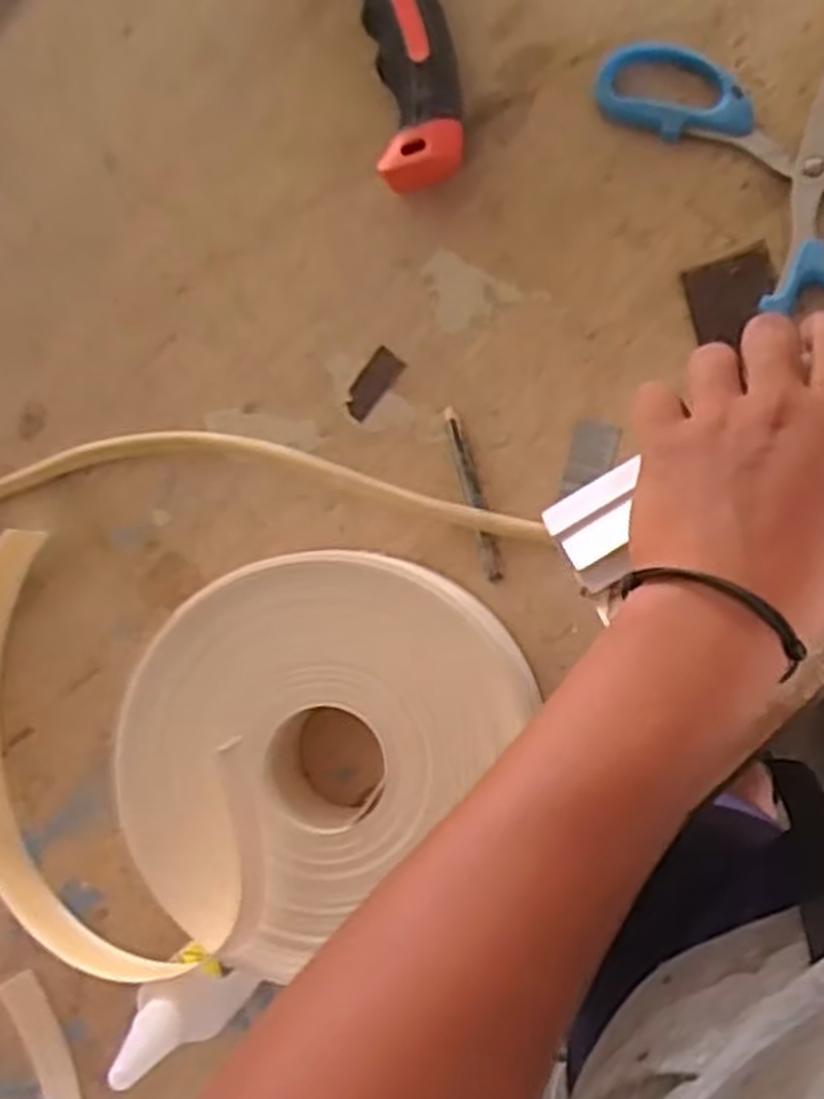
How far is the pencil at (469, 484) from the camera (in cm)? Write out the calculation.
Edge pixels: (451, 407), (498, 583)
Physical span across the view: about 8.2 cm
Span in the image = sqrt((498 - 451)^2 + (583 - 407)^2) = 182 px
Focal length: about 960 px
Depth = focal length * physical span / span in the image = 960 * 8.2 / 182 = 43.3 cm
